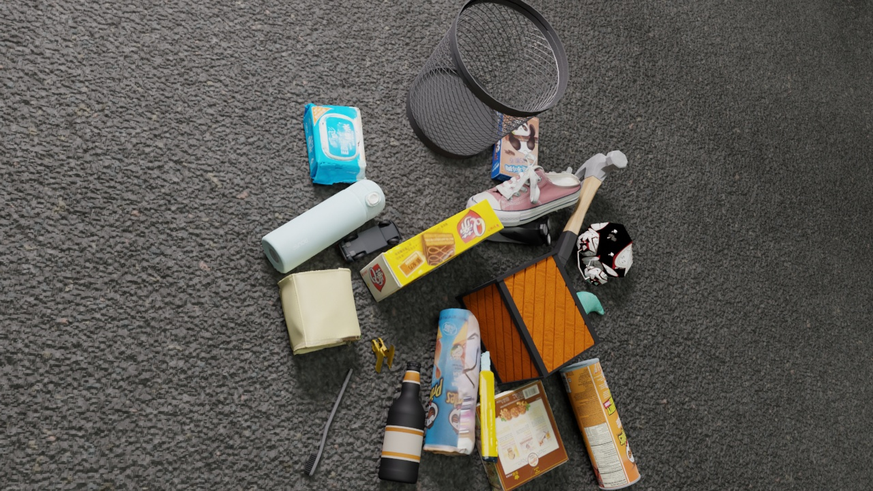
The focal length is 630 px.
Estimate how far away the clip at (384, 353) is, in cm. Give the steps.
Edges: (374, 339), (380, 373)
Real size across the view ~ 5.5 cm
Apparent size = sqrt((380 - 374)**2 + (373 - 339)**2) = 35 px
Distance from the camera = focal length * real size / apparent size = 630 * 5.5 / 35 = 99.0 cm
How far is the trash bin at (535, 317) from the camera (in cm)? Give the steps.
Edges: (506, 272), (555, 370)
Real size across the view ~ 19.0 cm
Apparent size = sqrt((555 - 506)**2 + (370 - 272)**2) = 110 px
Distance from the camera = focal length * real size / apparent size = 630 * 19.0 / 110 = 108.8 cm
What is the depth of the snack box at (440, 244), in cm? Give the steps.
Edges: (366, 286), (494, 211)
Real size across the view ~ 24.8 cm
Apparent size = sqrt((494 - 366)**2 + (286 - 211)**2) = 148 px
Distance from the camera = focal length * real size / apparent size = 630 * 24.8 / 148 = 105.6 cm
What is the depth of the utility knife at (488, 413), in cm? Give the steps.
Edges: (484, 352), (489, 461)
Real size across the view ~ 17.8 cm
Apparent size = sqrt((489 - 484)**2 + (461 - 352)**2) = 109 px
Distance from the camera = focal length * real size / apparent size = 630 * 17.8 / 109 = 102.9 cm
